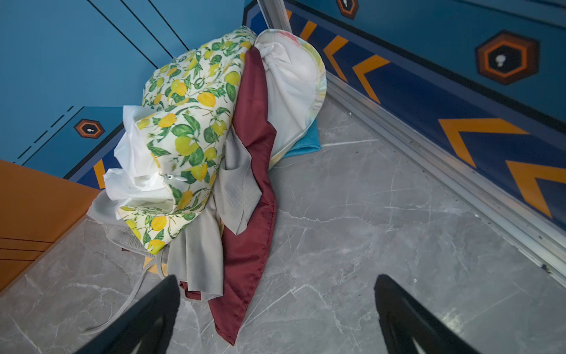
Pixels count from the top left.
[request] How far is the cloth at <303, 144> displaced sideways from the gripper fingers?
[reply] 0.046 meters right
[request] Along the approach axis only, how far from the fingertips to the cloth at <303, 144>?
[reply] 0.236 meters
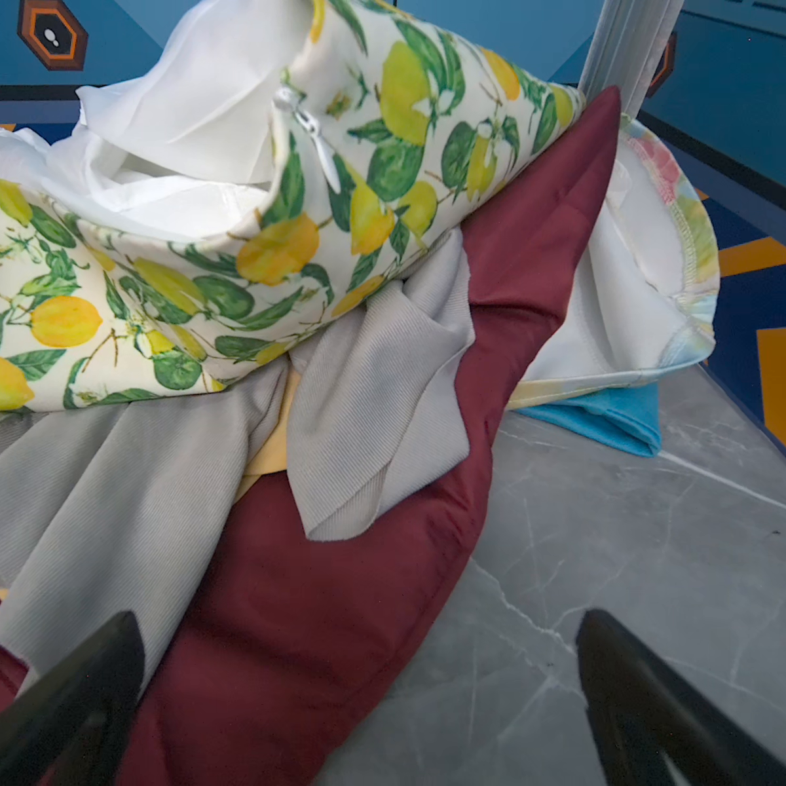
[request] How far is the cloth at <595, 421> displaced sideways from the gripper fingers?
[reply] 0.127 meters right
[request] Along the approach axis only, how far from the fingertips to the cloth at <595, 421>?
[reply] 0.135 meters
